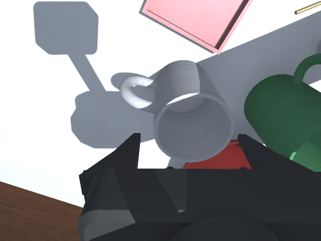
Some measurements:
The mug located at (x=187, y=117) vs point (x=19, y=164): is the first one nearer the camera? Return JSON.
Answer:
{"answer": true}
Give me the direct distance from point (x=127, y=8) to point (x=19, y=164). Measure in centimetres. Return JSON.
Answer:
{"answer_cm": 26.6}
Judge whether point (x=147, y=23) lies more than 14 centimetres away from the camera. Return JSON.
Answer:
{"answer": true}
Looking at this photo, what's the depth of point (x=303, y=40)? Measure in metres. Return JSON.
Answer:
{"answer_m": 0.253}
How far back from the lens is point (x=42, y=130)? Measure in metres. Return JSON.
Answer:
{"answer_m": 0.303}
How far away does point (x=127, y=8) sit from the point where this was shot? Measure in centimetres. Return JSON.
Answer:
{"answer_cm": 23.4}
